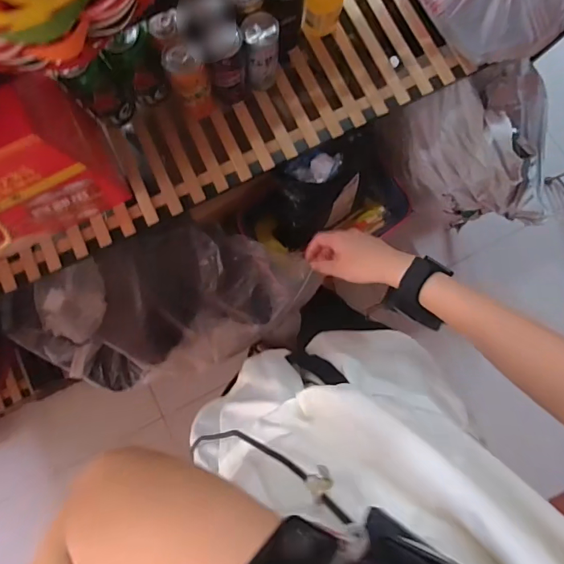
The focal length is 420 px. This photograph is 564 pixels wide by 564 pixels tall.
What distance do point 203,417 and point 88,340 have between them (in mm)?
271

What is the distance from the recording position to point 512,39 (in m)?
0.597

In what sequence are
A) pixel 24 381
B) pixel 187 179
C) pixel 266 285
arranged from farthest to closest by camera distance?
pixel 24 381
pixel 266 285
pixel 187 179

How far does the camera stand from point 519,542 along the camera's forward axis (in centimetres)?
20.5

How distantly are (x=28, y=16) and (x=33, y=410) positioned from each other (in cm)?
141.3

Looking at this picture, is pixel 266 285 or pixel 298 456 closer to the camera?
pixel 298 456

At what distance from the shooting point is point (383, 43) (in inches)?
25.84

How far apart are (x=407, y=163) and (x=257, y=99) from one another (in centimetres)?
34.3

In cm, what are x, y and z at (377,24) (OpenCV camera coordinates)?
(15.8, -43.0, 65.8)

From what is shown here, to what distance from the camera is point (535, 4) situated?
56.9 centimetres

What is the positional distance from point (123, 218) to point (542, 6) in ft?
2.248

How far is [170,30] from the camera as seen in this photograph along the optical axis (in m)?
0.509

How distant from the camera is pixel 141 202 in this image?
64.1 centimetres

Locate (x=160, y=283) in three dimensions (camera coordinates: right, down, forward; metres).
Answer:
(-0.227, -0.002, 0.779)

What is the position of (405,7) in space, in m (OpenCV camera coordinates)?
(0.204, -0.454, 0.650)

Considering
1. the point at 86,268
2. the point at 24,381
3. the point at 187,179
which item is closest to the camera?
the point at 187,179

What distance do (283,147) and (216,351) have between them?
1.461 feet

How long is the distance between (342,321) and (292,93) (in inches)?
33.18

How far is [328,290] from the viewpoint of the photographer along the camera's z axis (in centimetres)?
135.2

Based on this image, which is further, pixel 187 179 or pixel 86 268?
pixel 86 268

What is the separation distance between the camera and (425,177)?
2.700 ft

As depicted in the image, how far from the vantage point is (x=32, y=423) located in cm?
135.5

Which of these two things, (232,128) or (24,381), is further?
(24,381)
